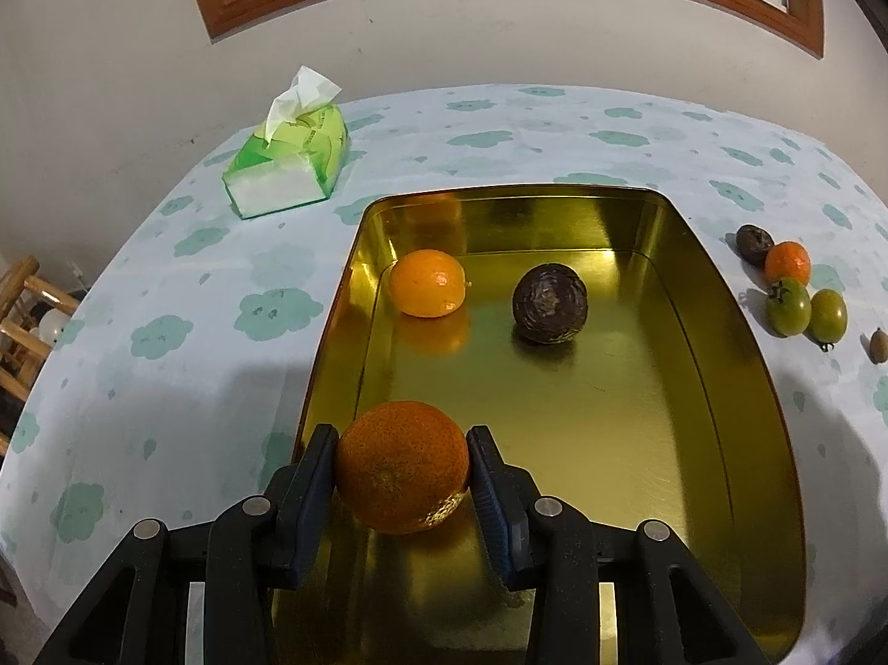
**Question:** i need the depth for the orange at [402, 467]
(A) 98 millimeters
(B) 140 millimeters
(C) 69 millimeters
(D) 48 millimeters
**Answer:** (A) 98 millimeters

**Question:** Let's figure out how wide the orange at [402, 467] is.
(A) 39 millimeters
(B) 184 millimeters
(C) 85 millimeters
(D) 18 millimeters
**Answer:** (A) 39 millimeters

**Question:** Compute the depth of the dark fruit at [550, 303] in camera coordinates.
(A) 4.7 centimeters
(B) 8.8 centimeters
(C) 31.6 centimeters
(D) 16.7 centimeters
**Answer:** (D) 16.7 centimeters

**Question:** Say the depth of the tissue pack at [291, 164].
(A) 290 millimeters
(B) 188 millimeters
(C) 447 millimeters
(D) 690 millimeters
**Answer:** (A) 290 millimeters

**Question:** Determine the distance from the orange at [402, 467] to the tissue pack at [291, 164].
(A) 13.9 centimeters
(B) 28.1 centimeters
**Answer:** (B) 28.1 centimeters

